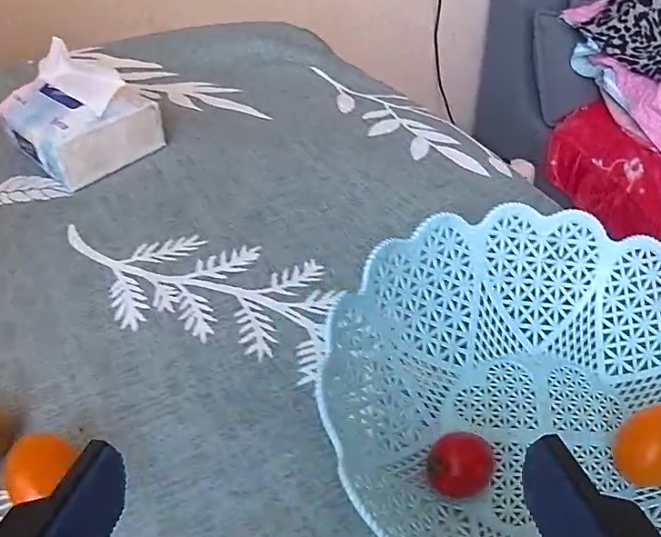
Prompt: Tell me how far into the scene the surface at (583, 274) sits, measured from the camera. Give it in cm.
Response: 28.3 centimeters

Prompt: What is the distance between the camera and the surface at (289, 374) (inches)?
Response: 10.6 inches

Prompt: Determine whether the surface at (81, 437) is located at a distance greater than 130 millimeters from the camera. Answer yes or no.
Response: yes

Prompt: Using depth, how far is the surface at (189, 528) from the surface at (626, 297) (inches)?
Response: 9.6 inches

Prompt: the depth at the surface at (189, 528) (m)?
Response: 0.207 meters

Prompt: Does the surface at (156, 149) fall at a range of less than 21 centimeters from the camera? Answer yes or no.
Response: no

